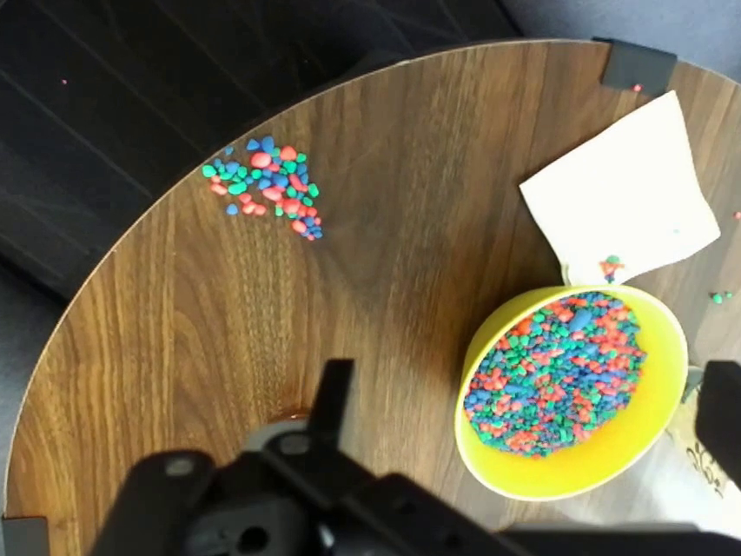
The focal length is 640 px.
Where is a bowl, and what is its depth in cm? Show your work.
Location: (585, 466)
Opposite edges: (458, 397), (684, 388)
Apparent size = sqrt((684 - 458)^2 + (397 - 388)^2) = 226 px
Physical size ≈ 16.6 cm
Depth = focal length * physical size / apparent size = 640 * 16.6 / 226 = 47.0 cm
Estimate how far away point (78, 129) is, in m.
1.31
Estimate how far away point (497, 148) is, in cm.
41.4
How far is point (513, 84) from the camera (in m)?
0.40
